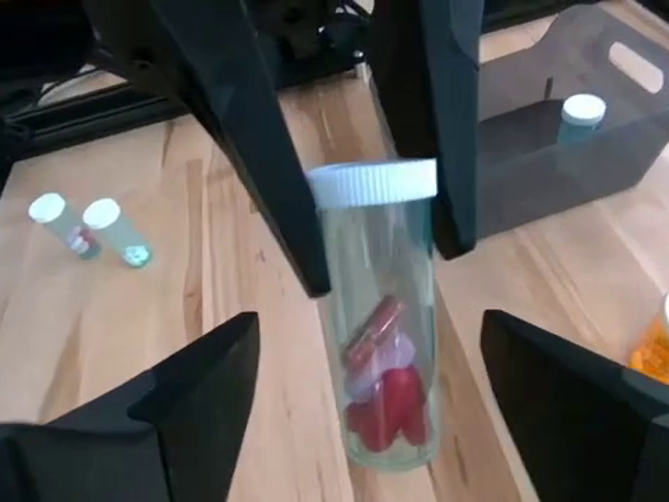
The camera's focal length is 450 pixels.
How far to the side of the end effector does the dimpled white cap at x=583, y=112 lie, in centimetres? Something like 15.8 cm right.
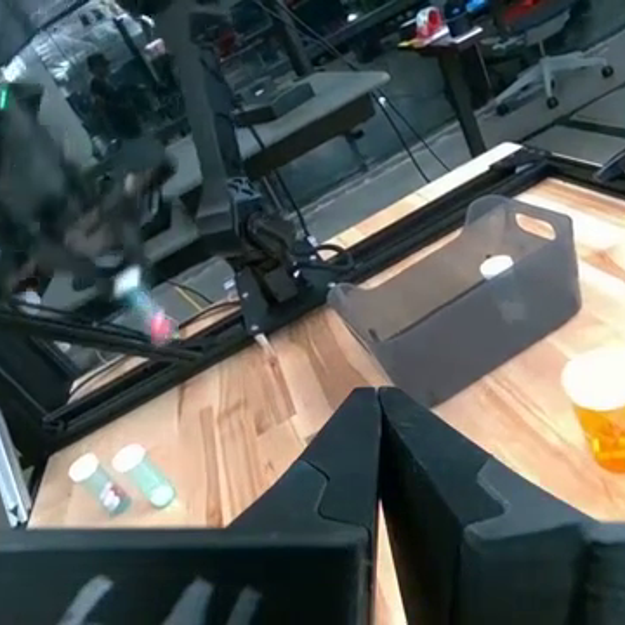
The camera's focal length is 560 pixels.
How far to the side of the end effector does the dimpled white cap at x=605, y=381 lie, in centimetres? Something like 14.6 cm right.
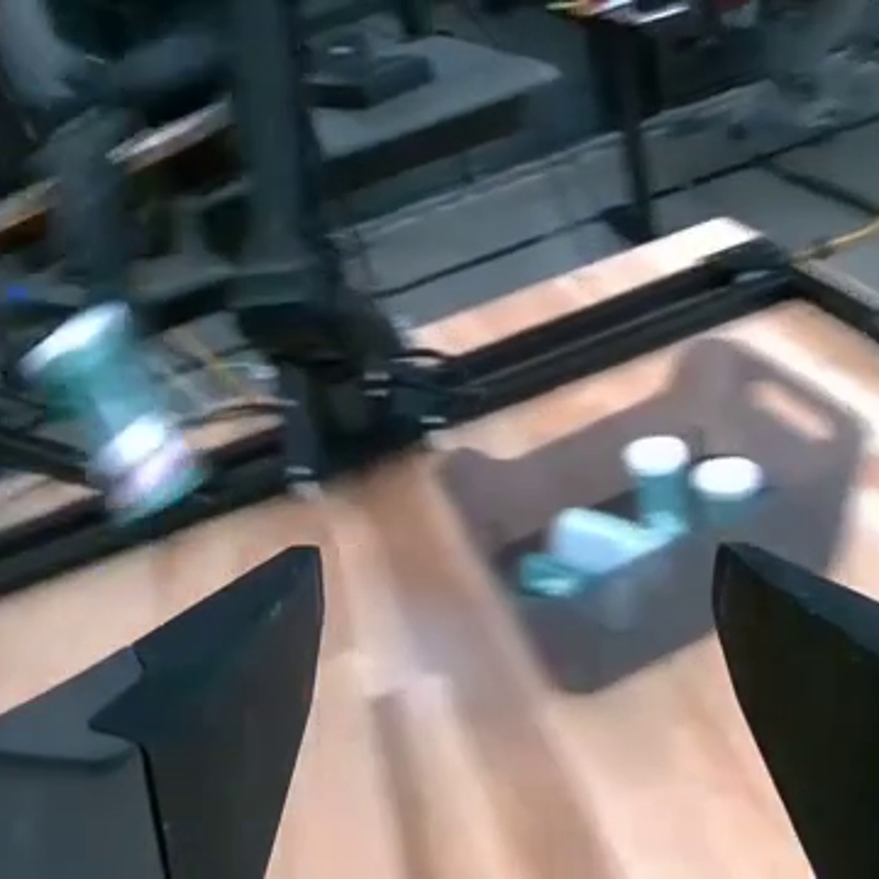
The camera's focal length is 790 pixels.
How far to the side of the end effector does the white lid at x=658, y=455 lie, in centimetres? Something like 9.8 cm right.
